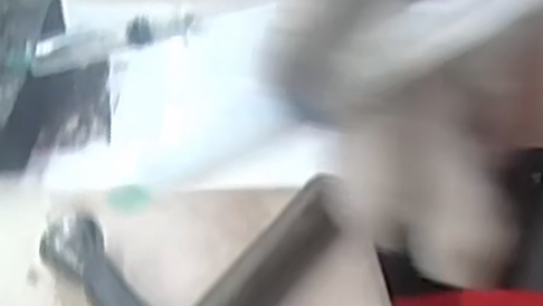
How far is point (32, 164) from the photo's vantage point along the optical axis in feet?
1.313

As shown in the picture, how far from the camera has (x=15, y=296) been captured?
34.1 centimetres

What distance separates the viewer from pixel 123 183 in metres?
0.392

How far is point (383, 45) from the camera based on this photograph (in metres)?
0.198

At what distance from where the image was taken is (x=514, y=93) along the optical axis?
0.746 feet

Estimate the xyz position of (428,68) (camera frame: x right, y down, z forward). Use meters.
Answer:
(0.041, -0.022, 0.199)

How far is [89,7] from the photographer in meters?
0.534

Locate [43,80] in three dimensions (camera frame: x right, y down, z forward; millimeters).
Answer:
(-118, -37, 406)

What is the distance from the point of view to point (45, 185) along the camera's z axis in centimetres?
39.0

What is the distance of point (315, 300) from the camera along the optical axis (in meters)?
0.336

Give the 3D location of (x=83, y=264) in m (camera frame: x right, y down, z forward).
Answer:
(-0.078, 0.046, 0.326)

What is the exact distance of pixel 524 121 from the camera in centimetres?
23.9
